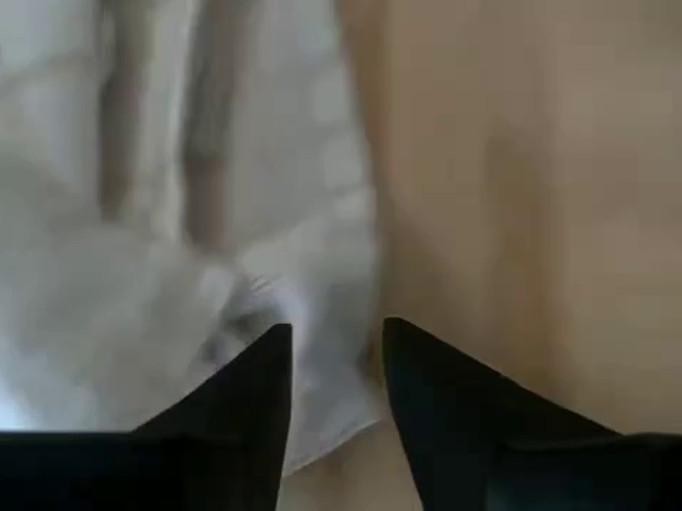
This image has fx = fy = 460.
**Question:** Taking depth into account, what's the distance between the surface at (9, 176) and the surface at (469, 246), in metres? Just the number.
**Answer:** 0.135

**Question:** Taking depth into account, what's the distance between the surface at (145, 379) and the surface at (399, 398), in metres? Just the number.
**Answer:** 0.070

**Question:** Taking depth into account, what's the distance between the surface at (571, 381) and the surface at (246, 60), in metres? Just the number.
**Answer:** 0.129

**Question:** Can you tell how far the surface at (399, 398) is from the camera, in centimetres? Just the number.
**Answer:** 9.3

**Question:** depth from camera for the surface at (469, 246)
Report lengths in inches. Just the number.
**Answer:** 4.9

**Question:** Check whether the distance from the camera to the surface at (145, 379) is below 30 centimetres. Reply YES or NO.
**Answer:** YES

